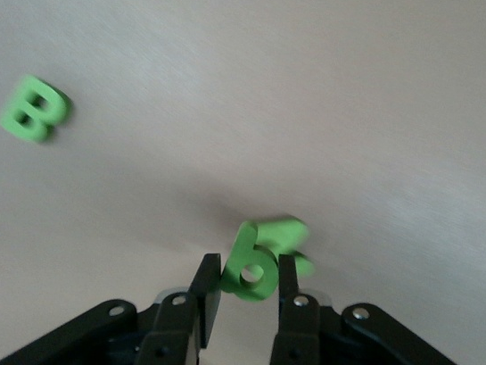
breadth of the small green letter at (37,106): 2.5 cm
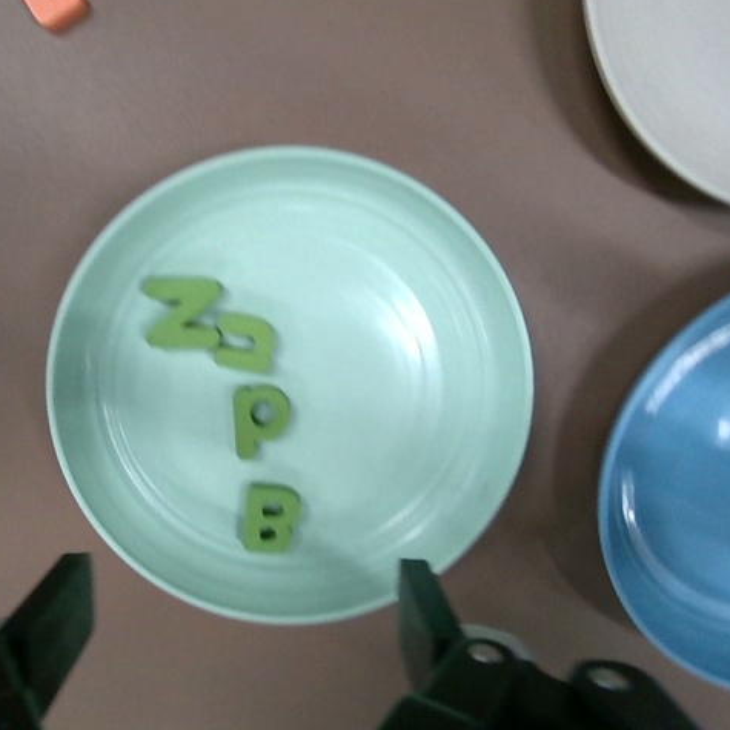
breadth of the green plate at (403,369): 19.3 cm
